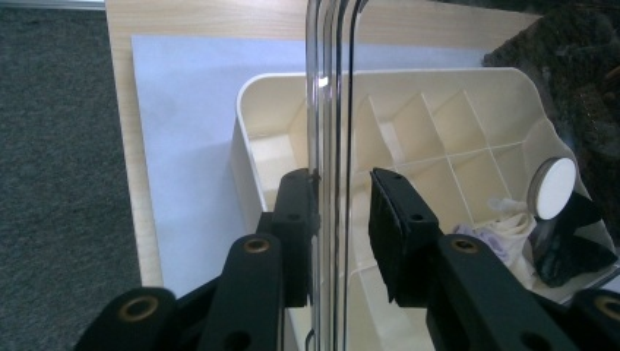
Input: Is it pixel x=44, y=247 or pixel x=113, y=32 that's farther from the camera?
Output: pixel x=44, y=247
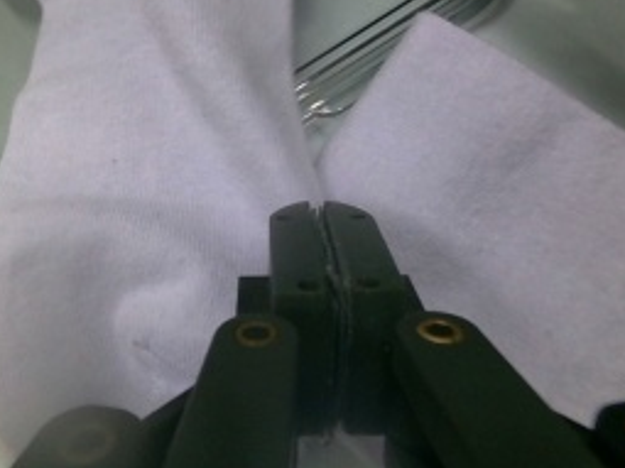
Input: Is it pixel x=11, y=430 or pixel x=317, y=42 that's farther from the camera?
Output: pixel x=317, y=42
